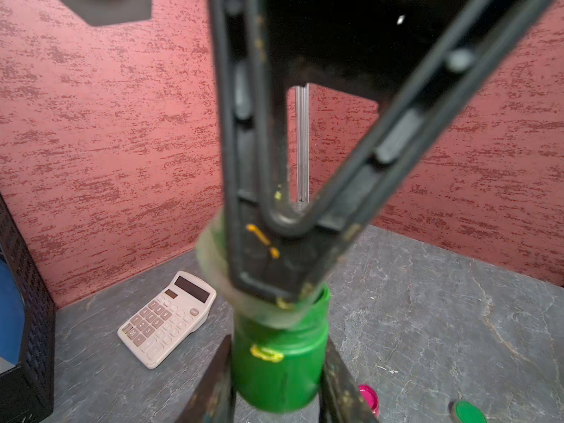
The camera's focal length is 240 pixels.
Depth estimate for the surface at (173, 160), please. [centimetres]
Around 59.3 cm.
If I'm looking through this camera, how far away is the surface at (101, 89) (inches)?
The surface at (101, 89) sits about 18.2 in away.
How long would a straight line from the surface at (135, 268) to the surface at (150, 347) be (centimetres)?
Best guess: 27.8 cm.
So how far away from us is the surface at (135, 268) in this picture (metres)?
That's 0.591 m.
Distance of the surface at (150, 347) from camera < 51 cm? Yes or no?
Yes
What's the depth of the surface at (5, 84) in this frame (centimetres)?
Roughly 37.5 cm.
